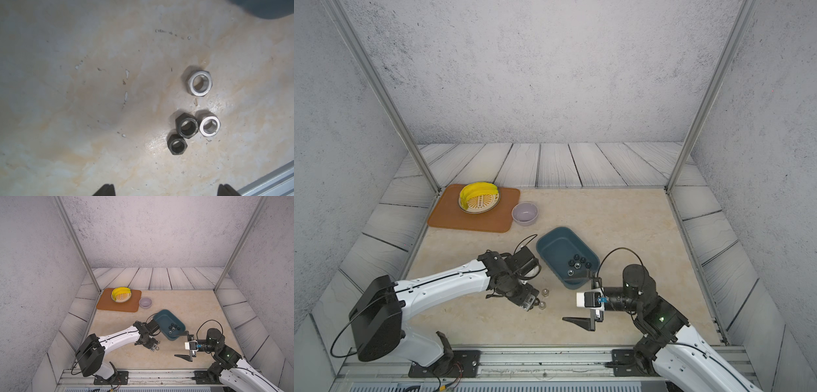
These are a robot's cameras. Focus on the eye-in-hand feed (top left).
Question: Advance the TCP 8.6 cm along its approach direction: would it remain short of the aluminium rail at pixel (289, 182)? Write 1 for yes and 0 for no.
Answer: 0

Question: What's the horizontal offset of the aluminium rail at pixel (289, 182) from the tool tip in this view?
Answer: 7.6 in to the right.

